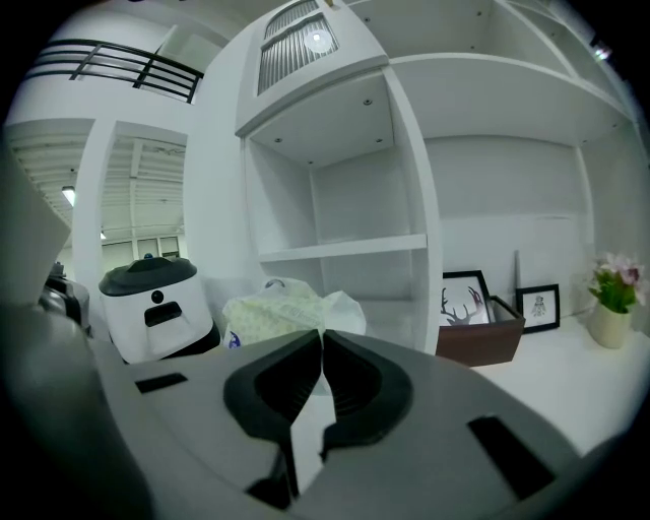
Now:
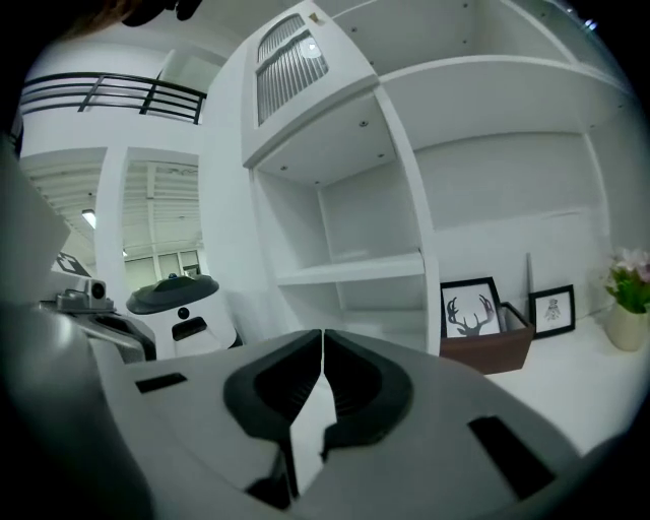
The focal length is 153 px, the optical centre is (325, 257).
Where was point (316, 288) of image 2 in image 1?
[301, 272]
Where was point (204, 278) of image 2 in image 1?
[182, 261]
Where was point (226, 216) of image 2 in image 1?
[210, 197]
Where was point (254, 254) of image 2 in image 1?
[236, 237]
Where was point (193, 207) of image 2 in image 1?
[177, 190]
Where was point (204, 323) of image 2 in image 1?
[179, 309]
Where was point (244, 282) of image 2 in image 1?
[224, 268]
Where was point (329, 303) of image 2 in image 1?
[314, 289]
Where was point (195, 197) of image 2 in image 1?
[180, 179]
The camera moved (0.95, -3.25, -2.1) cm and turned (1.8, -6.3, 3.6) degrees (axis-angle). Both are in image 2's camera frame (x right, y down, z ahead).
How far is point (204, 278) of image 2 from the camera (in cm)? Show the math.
Same point in image 1: (182, 261)
Lens distortion: too large to triangulate
Estimated depth ≈ 68.9 cm
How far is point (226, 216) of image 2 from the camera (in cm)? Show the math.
Same point in image 1: (210, 197)
Lens distortion: too large to triangulate
Estimated depth ≈ 88.7 cm
